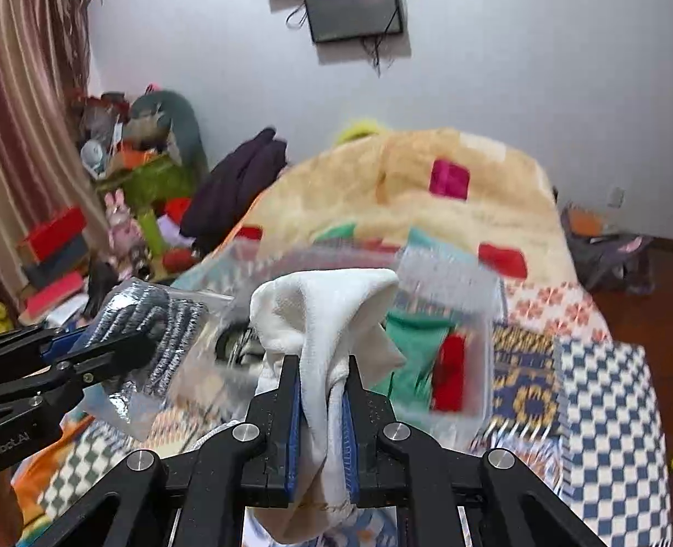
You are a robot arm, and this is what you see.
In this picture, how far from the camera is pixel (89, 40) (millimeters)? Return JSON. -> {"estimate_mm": 1407}
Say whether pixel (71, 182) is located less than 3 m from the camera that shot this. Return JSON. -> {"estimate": true}
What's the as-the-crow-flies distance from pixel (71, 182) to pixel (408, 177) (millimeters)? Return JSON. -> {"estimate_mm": 1750}
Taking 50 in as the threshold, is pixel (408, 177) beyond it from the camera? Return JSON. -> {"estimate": false}
